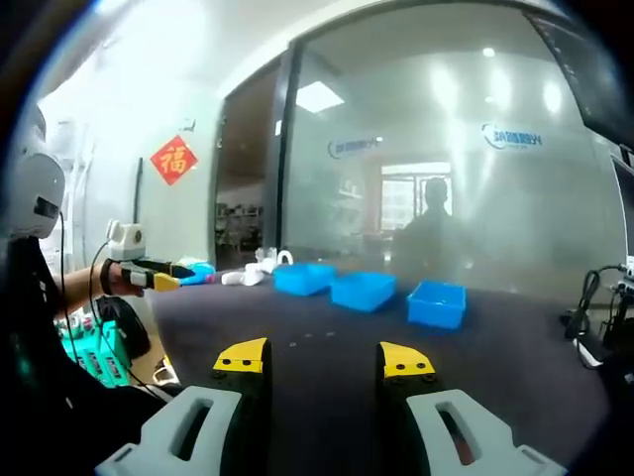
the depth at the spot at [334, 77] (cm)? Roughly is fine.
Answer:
Approx. 82 centimeters.
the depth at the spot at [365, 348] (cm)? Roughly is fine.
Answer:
Approx. 30 centimeters.
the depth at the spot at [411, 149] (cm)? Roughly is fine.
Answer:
Approx. 67 centimeters.
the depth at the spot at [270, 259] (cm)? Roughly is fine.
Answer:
Approx. 78 centimeters.
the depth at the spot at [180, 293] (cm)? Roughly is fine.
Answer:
Approx. 46 centimeters.
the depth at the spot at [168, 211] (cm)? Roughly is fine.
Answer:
Approx. 135 centimeters.
